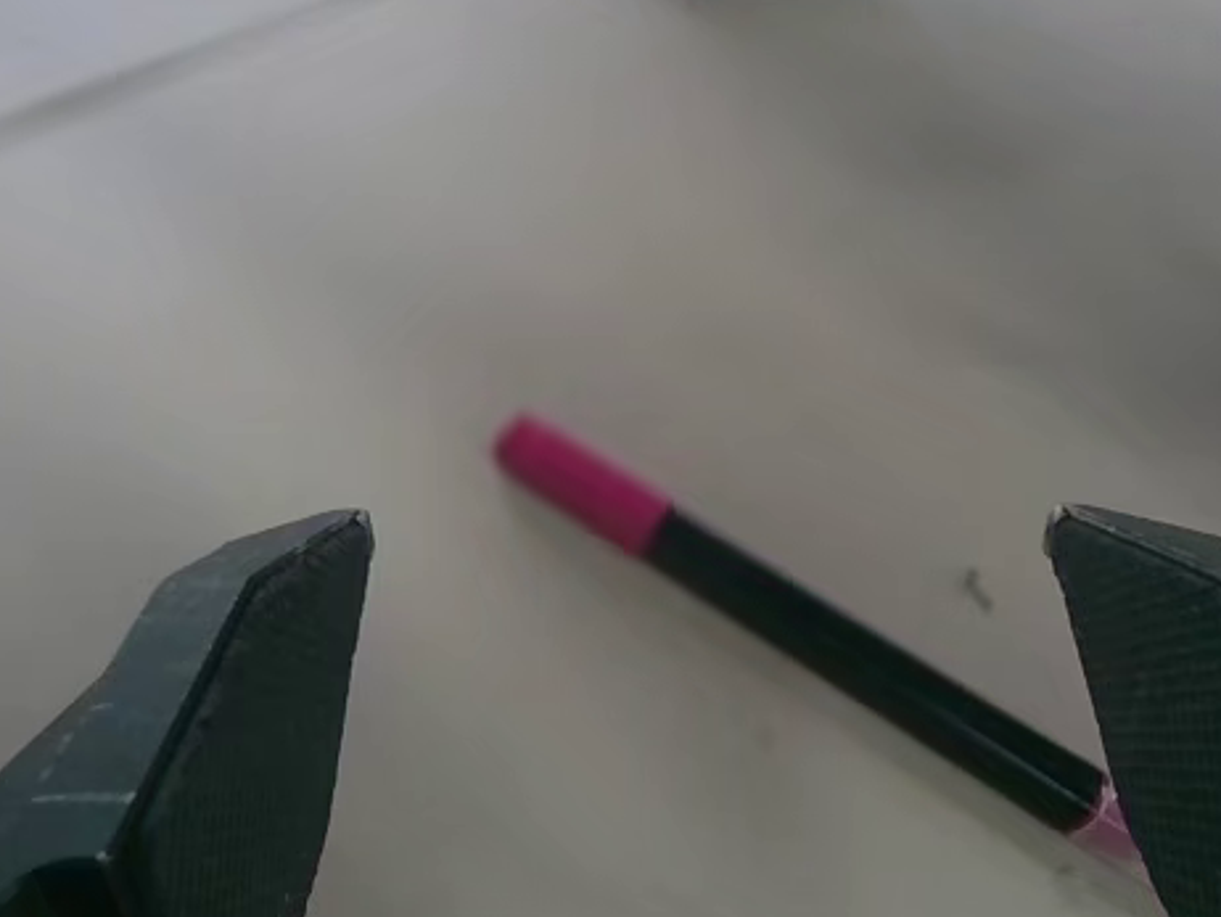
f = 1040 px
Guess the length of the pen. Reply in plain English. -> The maximum extent of the pen is roughly 112 millimetres.
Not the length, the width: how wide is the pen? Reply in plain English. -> The estimated width of the pen is 11 millimetres.
